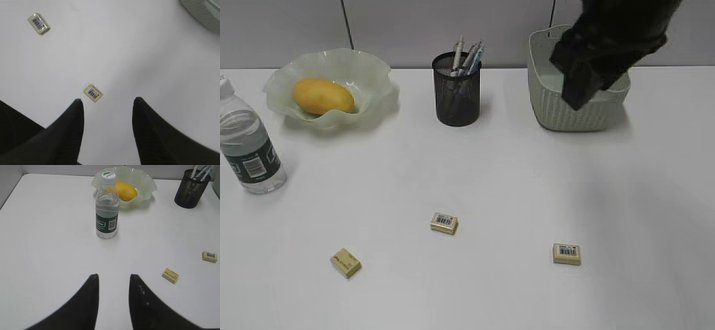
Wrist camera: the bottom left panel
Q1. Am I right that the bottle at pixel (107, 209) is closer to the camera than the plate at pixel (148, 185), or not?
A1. Yep.

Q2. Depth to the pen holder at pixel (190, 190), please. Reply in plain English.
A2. Approximately 0.543 meters.

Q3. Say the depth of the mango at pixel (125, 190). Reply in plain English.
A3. Looks like 0.554 meters.

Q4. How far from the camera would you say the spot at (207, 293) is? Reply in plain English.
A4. I'd estimate 0.378 meters.

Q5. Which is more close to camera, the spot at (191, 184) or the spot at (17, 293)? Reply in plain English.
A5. The spot at (17, 293) is nearer.

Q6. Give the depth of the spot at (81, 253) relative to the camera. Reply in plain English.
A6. I'd say 0.431 meters.

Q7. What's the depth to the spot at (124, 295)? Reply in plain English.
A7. Maybe 0.363 meters.

